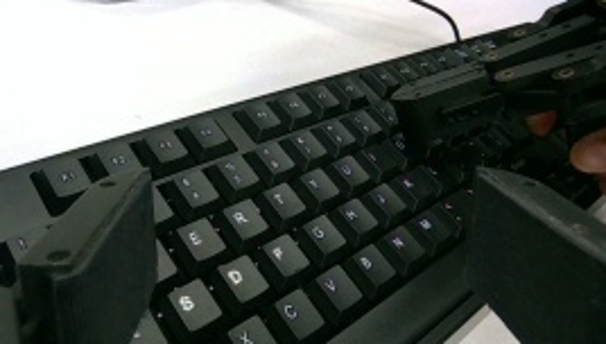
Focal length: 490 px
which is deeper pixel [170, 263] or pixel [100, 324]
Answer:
Pixel [170, 263].
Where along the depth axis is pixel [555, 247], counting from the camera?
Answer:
Approximately 79 mm.
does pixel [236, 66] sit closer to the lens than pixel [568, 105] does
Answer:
No.
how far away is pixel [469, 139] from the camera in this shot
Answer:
Approximately 257 mm.
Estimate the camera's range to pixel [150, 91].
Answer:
Approximately 232 mm.
